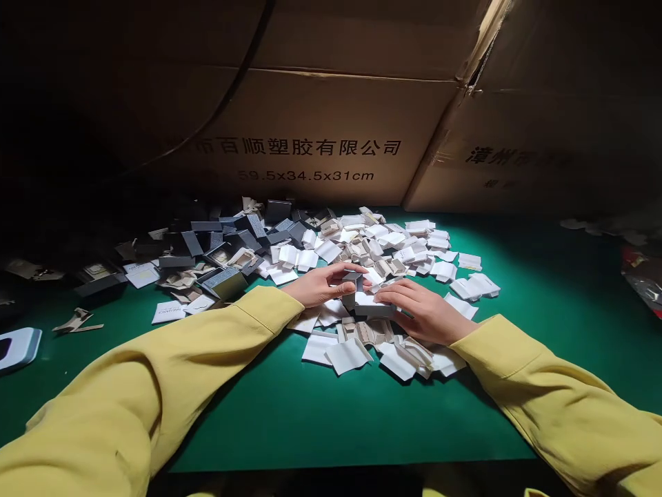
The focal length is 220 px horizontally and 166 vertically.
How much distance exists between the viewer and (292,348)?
29.2 centimetres

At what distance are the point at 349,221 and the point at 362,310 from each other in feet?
0.753

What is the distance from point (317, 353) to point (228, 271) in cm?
19.0

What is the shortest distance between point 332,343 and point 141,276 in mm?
337

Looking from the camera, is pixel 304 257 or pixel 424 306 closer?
pixel 424 306

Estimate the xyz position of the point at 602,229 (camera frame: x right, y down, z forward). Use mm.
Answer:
(645, -61, 518)

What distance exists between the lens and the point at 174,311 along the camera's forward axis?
1.046 ft

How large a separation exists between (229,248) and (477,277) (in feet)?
1.445

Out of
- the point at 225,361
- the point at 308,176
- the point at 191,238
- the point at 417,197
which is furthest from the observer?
the point at 417,197

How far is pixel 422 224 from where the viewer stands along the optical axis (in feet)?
1.561

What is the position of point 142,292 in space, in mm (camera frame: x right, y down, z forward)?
(-298, 92, 349)

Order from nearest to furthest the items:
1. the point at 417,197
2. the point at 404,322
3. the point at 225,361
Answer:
the point at 225,361, the point at 404,322, the point at 417,197

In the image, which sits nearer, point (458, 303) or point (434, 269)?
point (458, 303)

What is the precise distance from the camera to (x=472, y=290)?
1.192ft

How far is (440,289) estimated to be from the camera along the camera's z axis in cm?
38.7

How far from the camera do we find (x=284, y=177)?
461 mm

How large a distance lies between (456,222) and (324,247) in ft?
1.219

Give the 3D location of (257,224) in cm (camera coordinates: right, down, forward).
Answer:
(-11.8, -5.1, 35.5)

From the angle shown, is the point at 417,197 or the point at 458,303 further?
the point at 417,197

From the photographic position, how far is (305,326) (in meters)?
0.303

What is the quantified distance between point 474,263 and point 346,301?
0.951 ft

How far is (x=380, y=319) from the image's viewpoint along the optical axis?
0.312 m

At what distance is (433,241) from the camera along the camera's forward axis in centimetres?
45.4
